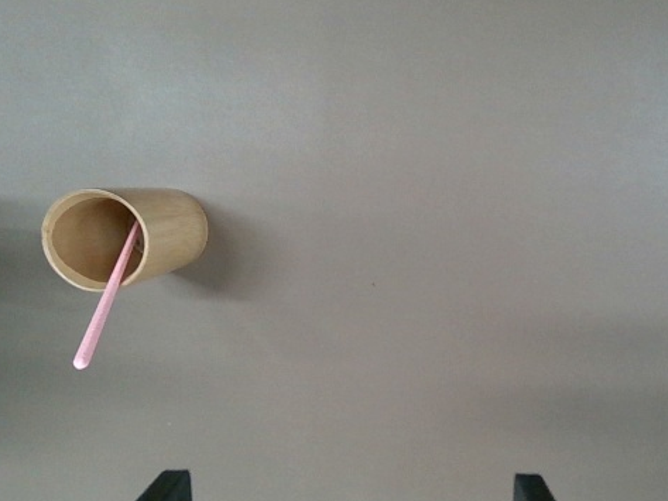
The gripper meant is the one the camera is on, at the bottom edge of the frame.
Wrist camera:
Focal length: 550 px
- distance gripper fingertips→the pink stick? Reply in plain English.
- The pink stick lies roughly 11.0 inches from the fingertips.
- distance gripper fingertips→the tan cup? Reply in plain English.
- The tan cup lies roughly 15.9 inches from the fingertips.
